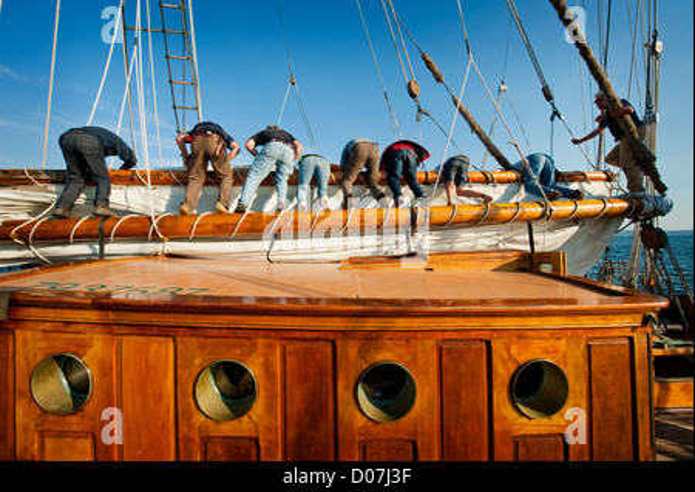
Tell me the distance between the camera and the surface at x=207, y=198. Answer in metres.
~4.33 metres.

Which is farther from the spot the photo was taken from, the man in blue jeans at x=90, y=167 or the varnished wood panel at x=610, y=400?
The man in blue jeans.

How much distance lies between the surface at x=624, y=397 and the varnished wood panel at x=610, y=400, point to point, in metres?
~0.08 metres.

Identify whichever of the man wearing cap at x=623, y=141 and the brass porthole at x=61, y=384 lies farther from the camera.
The man wearing cap.

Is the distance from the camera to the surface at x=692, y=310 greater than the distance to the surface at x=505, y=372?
Yep.

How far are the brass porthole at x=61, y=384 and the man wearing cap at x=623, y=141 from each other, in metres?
~6.11 metres.

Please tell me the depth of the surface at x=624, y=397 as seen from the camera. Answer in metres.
~1.78 metres.

